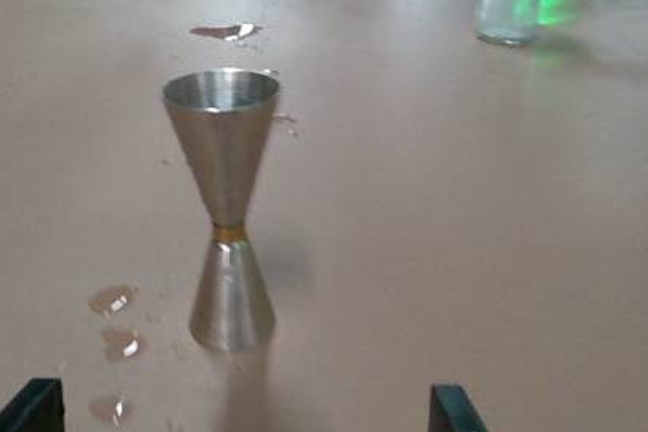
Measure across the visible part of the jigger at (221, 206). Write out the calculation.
True size ~ 12.6 cm
Edge pixels: (221, 69), (221, 350)
Apparent size = 350 - 69 = 281 px
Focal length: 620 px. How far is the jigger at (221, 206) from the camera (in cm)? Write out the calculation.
Distance from the camera = focal length * true size / apparent size = 620 * 12.6 / 281 = 27.8 cm
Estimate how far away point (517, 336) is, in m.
0.293
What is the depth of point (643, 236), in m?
0.370
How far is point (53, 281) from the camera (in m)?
0.326
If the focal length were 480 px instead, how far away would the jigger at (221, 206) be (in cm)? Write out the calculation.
Distance from the camera = focal length * true size / apparent size = 480 * 12.6 / 281 = 21.5 cm
